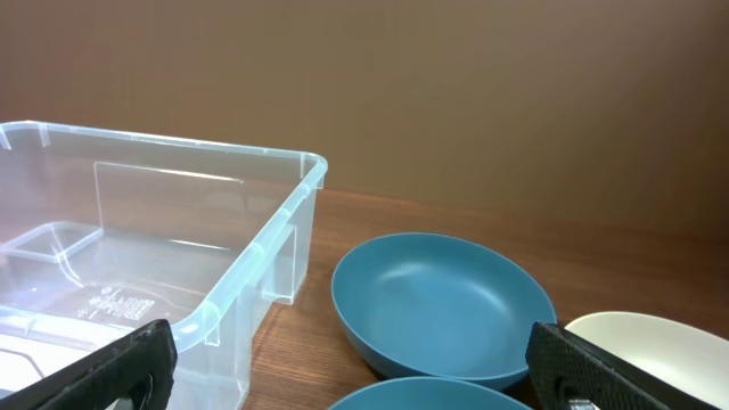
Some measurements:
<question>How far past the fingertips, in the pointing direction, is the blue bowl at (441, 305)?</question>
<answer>24.2cm.</answer>
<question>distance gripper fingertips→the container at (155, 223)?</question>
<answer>44.8cm.</answer>
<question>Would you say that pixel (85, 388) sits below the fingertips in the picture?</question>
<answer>Yes.</answer>
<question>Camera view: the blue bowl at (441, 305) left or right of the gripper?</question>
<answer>Right.</answer>
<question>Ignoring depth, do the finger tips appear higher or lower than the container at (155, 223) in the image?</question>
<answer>Lower.</answer>
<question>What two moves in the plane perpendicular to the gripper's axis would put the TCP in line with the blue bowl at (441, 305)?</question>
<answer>8.4cm to the right / 19.1cm down.</answer>
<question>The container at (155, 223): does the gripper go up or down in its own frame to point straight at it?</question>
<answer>Down.</answer>
